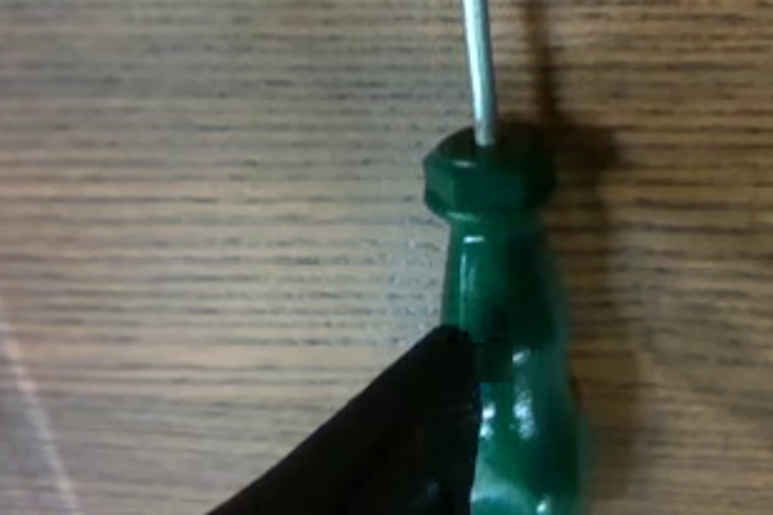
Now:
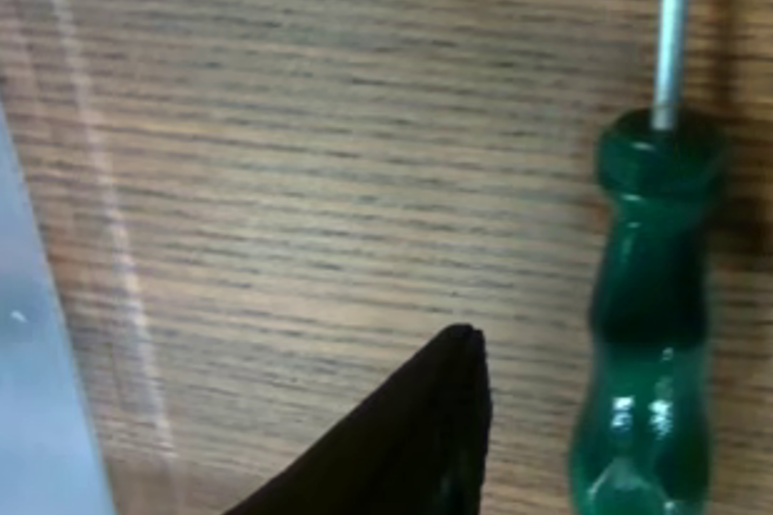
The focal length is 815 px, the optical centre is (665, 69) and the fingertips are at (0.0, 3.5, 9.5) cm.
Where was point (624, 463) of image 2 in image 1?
[488, 472]
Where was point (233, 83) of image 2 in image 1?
[84, 142]
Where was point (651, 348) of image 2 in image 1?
[506, 356]
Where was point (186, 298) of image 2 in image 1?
[69, 359]
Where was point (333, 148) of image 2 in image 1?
[191, 195]
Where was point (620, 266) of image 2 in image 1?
[464, 281]
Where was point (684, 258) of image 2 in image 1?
[525, 267]
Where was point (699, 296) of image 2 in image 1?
[546, 301]
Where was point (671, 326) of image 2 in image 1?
[525, 332]
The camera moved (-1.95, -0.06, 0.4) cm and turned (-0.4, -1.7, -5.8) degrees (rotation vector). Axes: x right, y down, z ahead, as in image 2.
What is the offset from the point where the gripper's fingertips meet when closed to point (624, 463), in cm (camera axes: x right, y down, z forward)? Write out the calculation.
In image 1: (488, 472)
Lens distortion: small
Without the rotation = (488, 472) rotated by (0.4, 1.7, 5.8) degrees = (475, 444)
Shift in x = 475 - 624 = -149 px
Pixels from centre = 475 - 665 = -190 px
Depth = (focal length * move right - pixels from centre * move ahead) / shift = (815 * (-1.95) - (-190) * 0.4) / (-149) = (-1589.25 - (-76)) / (-149) = -1513.25 / (-149) = 10.2 cm
Right of the camera = (x - centre x) * depth / focal length = (624 - 665) * 10.2 / 815 = -0.5 cm
Down from the camera = (y - centre y) * depth / focal length = (463 - 69) * 10.2 / 815 = 4.9 cm
From the fingertips = (right, down, depth) - fingertips = (-0.5, 4.9, 10.2) - (0.0, 3.5, 9.5) = (-0.5, 1.4, 0.7) cm
Between the fingers? maybe
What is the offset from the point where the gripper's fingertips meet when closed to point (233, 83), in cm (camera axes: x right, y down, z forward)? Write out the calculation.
In image 1: (84, 142)
Lens distortion: small
Without the rotation = (84, 142) rotated by (0.4, 1.7, 5.8) degrees = (116, 78)
Shift in x = 116 - 233 = -117 px
Pixels from centre = 116 - 665 = -549 px
Depth = (focal length * move right - pixels from centre * move ahead) / shift = (815 * (-1.95) - (-549) * 0.4) / (-117) = (-1589.25 - (-219.6)) / (-117) = -1369.65 / (-117) = 11.7 cm
Right of the camera = (x - centre x) * depth / focal length = (233 - 665) * 11.7 / 815 = -6.2 cm
Down from the camera = (y - centre y) * depth / focal length = (83 - 69) * 11.7 / 815 = 0.2 cm
From the fingertips = (right, down, depth) - fingertips = (-6.2, 0.2, 11.7) - (0.0, 3.5, 9.5) = (-6.2, -3.3, 2.2) cm
Between the fingers? no
